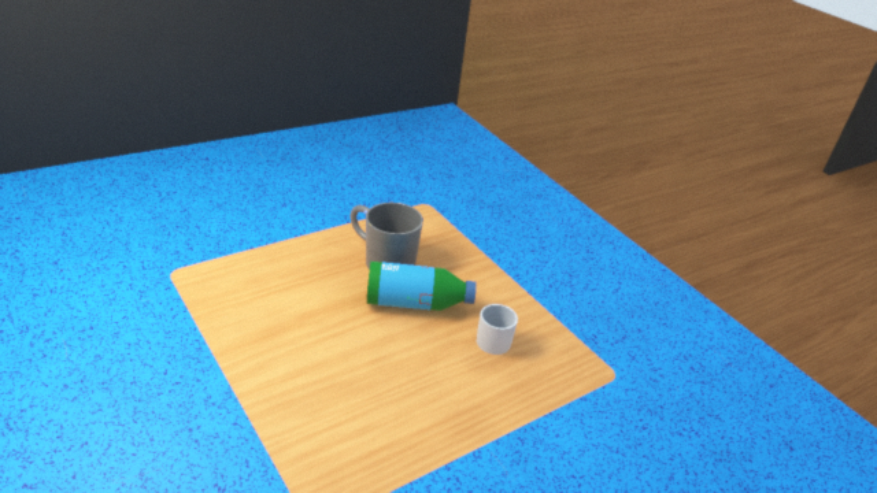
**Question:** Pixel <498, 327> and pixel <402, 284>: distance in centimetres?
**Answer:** 14

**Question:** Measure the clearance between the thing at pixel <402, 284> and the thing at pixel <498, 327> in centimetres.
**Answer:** 3

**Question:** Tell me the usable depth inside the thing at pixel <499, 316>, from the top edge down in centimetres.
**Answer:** 4

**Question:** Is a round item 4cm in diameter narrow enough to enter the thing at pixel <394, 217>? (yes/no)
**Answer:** yes

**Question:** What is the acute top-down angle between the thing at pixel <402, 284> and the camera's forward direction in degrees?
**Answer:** 87

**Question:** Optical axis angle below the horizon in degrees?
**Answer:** 35

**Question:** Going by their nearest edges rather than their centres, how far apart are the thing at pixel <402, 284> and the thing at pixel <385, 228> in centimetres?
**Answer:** 2

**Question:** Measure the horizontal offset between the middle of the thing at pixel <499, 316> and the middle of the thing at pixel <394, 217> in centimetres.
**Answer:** 20

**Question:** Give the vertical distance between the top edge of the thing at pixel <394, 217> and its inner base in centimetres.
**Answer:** 7

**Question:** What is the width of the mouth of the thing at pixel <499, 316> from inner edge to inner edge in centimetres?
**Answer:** 4

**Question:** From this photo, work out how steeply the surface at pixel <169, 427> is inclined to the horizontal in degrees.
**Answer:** 0

